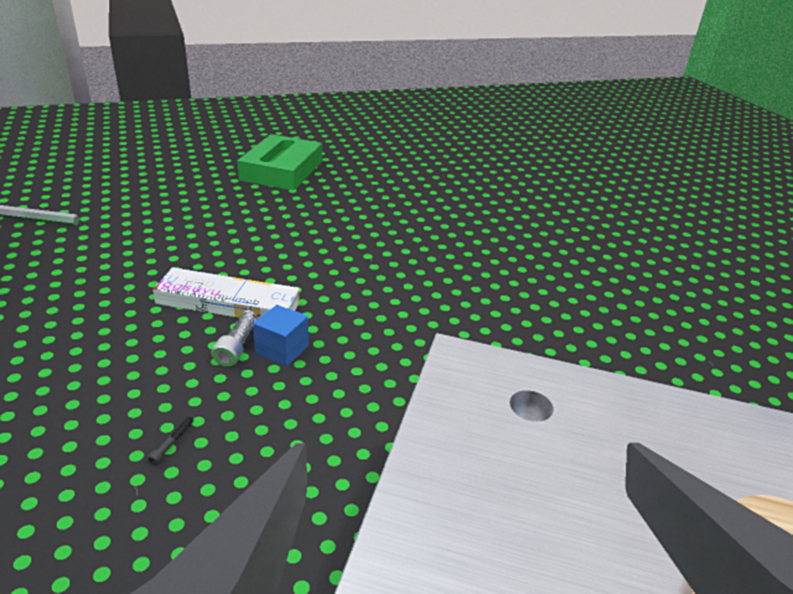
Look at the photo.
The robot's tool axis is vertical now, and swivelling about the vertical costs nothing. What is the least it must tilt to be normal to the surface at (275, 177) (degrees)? ~90°.
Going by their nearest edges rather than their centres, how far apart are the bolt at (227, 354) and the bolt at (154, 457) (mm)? ~44 millimetres.
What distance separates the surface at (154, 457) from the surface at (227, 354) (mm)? ~78 millimetres.
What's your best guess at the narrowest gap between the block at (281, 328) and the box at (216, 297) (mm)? ~8 millimetres.
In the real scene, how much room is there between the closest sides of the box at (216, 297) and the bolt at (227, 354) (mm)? ~6 millimetres.
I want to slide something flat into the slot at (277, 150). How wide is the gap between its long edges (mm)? ~13 millimetres.
